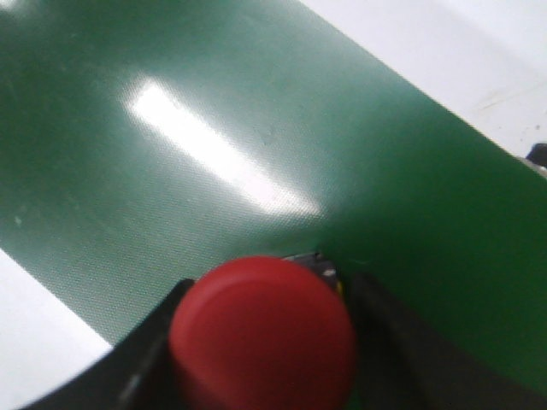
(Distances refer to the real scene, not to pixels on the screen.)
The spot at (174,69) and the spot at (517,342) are 163 millimeters apart.
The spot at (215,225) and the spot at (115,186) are 43 millimeters apart.
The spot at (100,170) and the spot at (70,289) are 48 millimeters apart.
